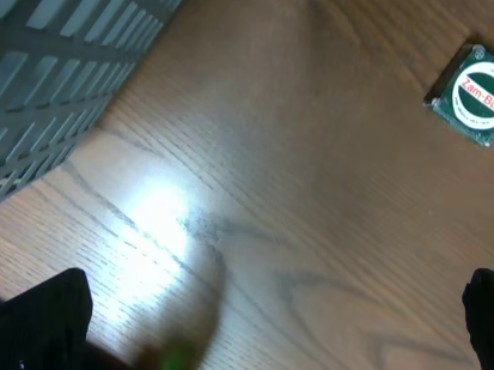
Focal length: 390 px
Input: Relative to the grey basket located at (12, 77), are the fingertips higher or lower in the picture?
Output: In the picture, the fingertips appear lower than the grey basket located at (12, 77).
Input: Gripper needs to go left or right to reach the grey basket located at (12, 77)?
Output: Aligning the TCP with the grey basket located at (12, 77) requires a shift to the left.
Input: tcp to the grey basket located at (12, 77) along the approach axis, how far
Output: Measured along the approach axis, the fingertips are short of the grey basket located at (12, 77) by 71 mm.
